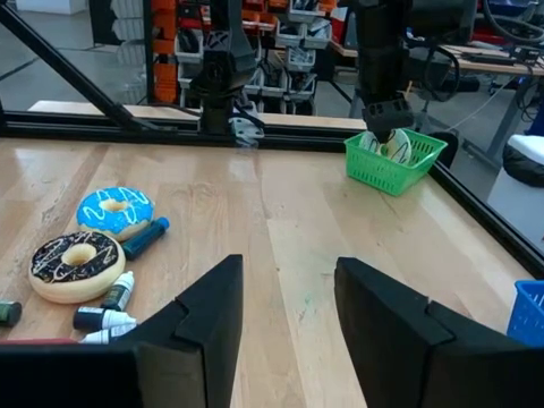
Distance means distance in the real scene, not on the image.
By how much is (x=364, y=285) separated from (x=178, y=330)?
0.143ft

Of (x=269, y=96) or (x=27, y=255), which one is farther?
(x=269, y=96)

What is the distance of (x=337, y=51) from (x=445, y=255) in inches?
73.81

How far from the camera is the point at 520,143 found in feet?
5.01

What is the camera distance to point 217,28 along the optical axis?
0.55 metres

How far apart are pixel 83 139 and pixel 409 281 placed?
53.1 cm

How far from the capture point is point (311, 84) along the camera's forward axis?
216.9cm

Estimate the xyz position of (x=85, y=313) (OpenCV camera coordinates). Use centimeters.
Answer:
(-15.3, 9.0, 29.0)

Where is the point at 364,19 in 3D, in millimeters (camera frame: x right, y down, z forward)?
(111, -222, 447)

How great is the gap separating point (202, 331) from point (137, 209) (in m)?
0.37

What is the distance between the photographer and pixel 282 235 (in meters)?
0.44

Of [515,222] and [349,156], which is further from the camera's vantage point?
[515,222]

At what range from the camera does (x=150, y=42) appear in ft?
7.85

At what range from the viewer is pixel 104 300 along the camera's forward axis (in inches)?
12.08

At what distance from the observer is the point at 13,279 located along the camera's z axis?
0.33 metres

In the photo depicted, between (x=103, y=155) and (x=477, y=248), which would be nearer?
(x=477, y=248)

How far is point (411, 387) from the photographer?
2.58 inches

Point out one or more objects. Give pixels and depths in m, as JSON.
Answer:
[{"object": "basket", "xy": [394, 159], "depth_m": 0.571}]
